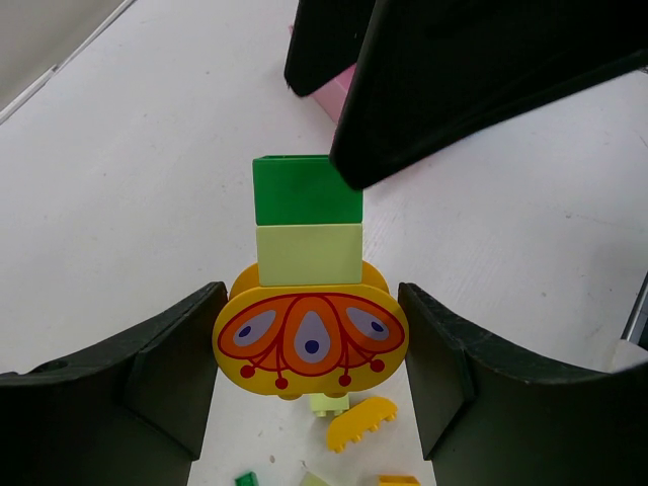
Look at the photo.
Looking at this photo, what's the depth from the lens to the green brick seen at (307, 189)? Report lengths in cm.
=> roughly 11.5 cm
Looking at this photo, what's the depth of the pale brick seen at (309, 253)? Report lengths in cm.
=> roughly 11.9 cm
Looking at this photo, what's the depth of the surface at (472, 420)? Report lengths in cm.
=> roughly 7.4 cm
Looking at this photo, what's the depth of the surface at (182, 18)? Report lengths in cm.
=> roughly 52.5 cm
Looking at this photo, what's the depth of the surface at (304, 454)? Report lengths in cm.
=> roughly 33.1 cm
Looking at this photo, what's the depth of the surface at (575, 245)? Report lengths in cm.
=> roughly 38.5 cm
